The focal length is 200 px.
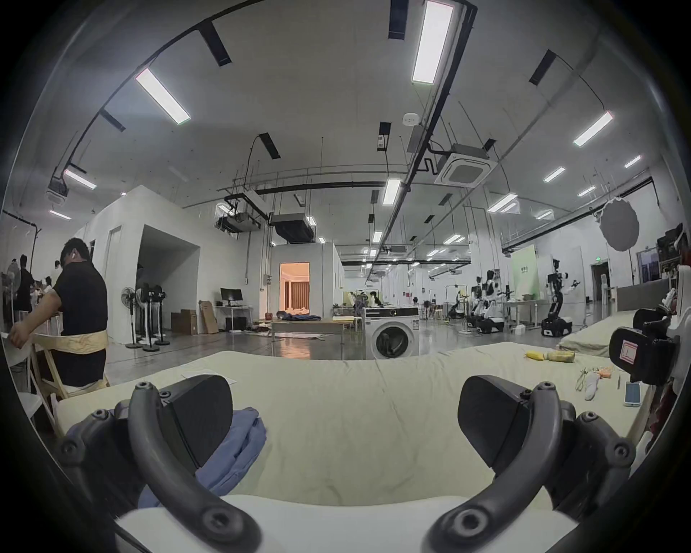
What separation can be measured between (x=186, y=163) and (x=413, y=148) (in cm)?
738.4

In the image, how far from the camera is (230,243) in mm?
5988

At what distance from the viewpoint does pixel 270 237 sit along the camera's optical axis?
712.3 centimetres

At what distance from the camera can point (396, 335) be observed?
2170mm

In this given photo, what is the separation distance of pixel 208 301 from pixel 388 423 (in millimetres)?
5843

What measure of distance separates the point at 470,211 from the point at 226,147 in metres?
8.786

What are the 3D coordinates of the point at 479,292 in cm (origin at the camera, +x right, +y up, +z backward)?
(402.0, -45.5, -528.3)

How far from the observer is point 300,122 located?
4.191 meters

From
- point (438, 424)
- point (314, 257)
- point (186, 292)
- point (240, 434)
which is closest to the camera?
point (240, 434)

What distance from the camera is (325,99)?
11.456 feet

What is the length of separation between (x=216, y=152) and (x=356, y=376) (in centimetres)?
708.2

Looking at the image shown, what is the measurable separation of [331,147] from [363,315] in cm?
526.7

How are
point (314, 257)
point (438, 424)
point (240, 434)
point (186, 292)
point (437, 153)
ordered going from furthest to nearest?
1. point (314, 257)
2. point (186, 292)
3. point (437, 153)
4. point (438, 424)
5. point (240, 434)

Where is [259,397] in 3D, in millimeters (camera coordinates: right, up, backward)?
(-297, -415, -582)

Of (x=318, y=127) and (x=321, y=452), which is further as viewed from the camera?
(x=318, y=127)

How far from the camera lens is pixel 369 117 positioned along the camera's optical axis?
410.3 cm

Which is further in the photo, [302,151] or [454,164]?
[302,151]

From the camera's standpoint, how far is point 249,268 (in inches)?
256.40

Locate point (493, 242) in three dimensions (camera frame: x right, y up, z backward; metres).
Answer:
(5.566, 1.288, -6.320)

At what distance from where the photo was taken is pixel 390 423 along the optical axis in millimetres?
456

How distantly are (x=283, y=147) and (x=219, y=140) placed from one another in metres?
1.966

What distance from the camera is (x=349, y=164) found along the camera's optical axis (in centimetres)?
605.9

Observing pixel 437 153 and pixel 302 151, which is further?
pixel 302 151
